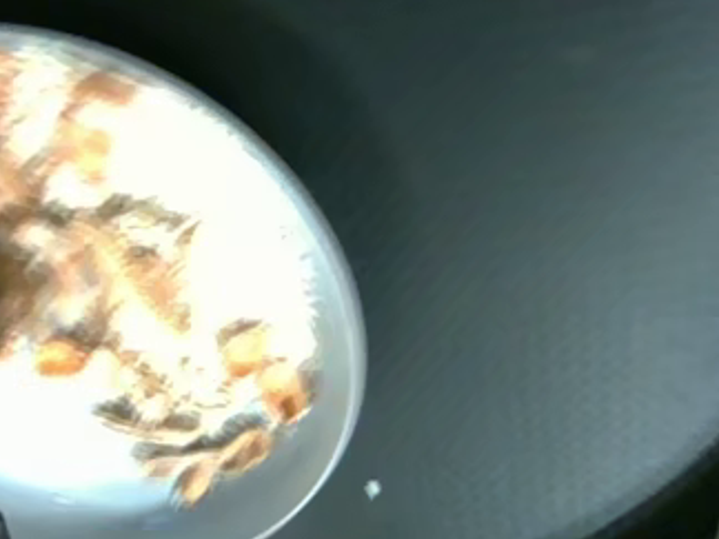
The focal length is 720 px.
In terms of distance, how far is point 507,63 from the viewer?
19.2cm

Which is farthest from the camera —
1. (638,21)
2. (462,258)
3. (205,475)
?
(205,475)

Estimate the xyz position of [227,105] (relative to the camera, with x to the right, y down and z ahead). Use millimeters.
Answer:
(-36, -45, 200)

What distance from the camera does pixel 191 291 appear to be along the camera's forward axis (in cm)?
21.5

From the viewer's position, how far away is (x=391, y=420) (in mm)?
245

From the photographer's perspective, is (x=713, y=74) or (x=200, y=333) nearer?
(x=713, y=74)

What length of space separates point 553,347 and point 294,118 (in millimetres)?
109

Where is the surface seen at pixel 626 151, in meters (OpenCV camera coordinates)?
(0.075, -0.033, 0.202)

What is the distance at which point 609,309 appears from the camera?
22.4 cm

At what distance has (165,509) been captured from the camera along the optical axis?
0.260 meters

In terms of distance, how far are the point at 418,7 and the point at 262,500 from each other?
0.544ft

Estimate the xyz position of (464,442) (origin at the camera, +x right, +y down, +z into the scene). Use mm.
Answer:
(37, 60, 249)

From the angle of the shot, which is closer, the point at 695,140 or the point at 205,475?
the point at 695,140

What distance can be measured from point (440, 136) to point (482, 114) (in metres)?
0.013

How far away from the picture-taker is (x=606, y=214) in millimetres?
210

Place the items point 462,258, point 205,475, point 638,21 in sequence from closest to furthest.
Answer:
point 638,21 → point 462,258 → point 205,475

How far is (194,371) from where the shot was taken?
0.228 meters

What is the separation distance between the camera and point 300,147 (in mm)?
204

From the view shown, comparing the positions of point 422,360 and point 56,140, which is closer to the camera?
point 56,140

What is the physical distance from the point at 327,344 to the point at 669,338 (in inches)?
4.29

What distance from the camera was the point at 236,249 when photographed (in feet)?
0.694

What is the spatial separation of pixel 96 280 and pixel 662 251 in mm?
167

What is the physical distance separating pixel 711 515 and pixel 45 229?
0.791ft
